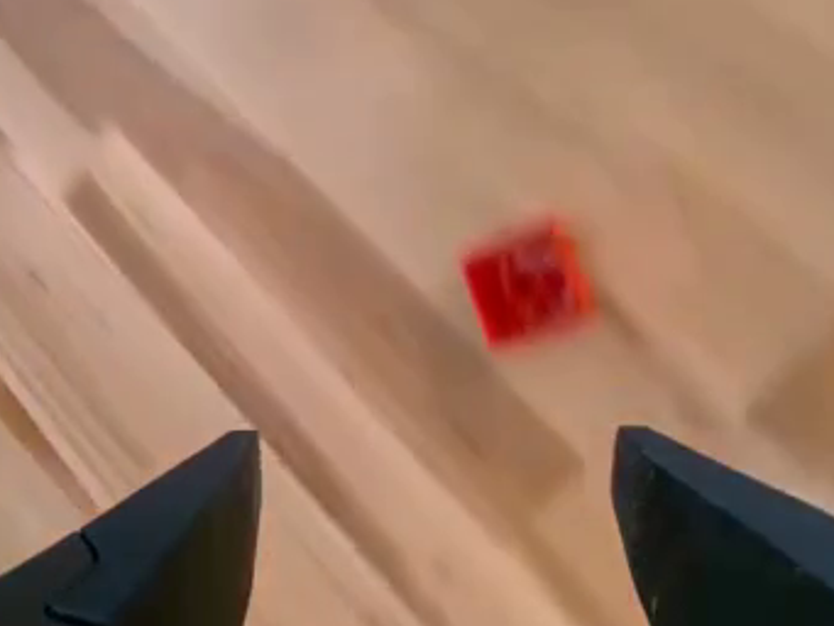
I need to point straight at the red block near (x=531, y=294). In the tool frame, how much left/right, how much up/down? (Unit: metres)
Right 0.039 m and down 0.021 m.
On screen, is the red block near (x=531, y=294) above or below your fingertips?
Above.
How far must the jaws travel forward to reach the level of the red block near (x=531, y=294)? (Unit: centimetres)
Roughly 13.7 cm.
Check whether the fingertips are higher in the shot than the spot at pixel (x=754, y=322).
No.
